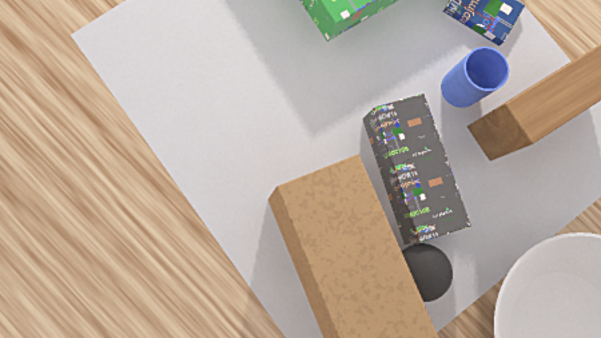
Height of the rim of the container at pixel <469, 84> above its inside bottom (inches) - 2.1 inches
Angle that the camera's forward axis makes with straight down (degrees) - 11 degrees
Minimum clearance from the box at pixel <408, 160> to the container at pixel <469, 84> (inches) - 1.3 inches
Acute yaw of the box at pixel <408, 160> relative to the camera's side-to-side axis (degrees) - 73 degrees
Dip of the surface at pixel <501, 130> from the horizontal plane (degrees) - 90 degrees
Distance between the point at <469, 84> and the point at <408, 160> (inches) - 3.2 inches
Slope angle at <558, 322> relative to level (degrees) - 0 degrees
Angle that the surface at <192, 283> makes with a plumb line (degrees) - 90 degrees
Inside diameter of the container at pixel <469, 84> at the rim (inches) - 1.4 inches
